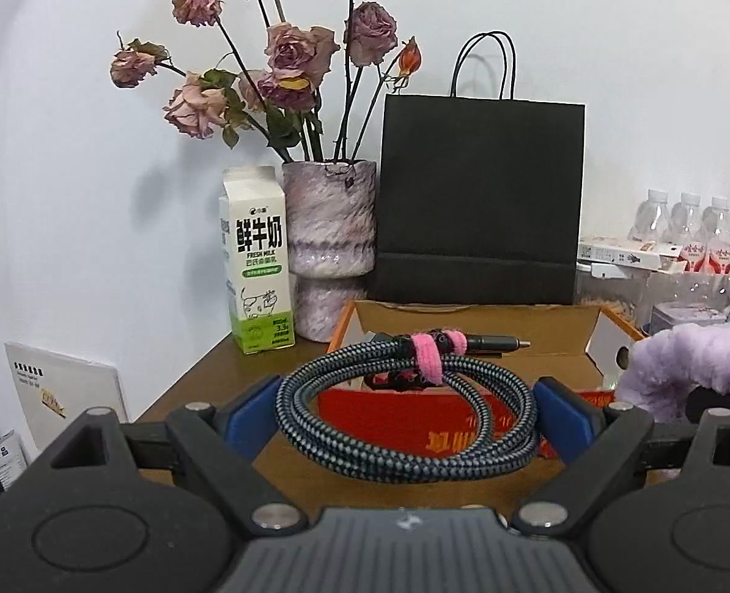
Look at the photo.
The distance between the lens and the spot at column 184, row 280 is 29.9 inches.
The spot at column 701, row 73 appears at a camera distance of 20.0 inches.
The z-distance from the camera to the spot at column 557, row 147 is 19.2 inches.
